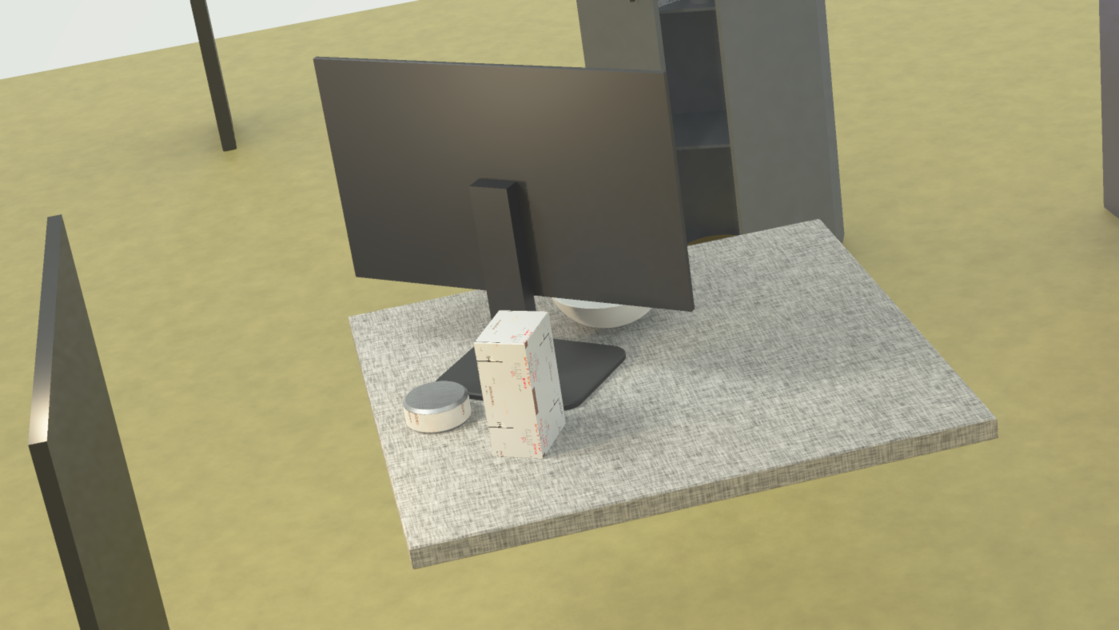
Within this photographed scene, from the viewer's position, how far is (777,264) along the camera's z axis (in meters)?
2.895

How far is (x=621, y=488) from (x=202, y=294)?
2.766 metres

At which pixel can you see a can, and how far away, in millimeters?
(436, 407), 2560 millimeters

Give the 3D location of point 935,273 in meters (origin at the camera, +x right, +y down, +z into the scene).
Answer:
(0.837, -0.092, 4.514)

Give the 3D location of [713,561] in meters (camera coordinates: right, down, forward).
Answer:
(0.271, 0.435, 3.578)

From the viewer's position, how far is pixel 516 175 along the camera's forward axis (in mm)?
2549

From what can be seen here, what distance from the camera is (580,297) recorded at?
258.6 centimetres

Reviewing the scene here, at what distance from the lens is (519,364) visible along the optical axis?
2423mm

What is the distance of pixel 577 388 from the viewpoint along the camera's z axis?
102.67 inches

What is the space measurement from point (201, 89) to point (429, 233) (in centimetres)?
399.3

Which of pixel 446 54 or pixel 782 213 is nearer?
pixel 782 213

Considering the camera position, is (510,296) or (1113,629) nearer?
(510,296)

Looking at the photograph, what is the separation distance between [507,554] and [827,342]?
120.1 centimetres

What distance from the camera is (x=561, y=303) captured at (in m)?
2.750

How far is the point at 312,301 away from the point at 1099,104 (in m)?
2.117

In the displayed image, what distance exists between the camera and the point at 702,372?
2.625 metres

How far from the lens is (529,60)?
6.291 m
